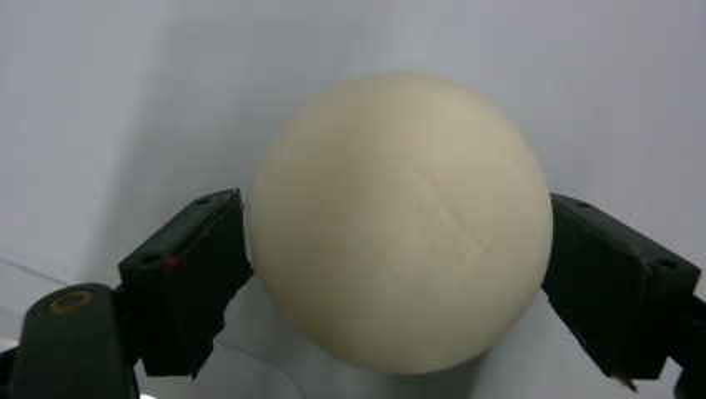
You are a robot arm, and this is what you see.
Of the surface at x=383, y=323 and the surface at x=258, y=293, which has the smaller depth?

surface at x=383, y=323

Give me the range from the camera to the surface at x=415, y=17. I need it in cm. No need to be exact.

11

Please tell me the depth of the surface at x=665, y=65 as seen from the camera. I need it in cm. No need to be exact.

10

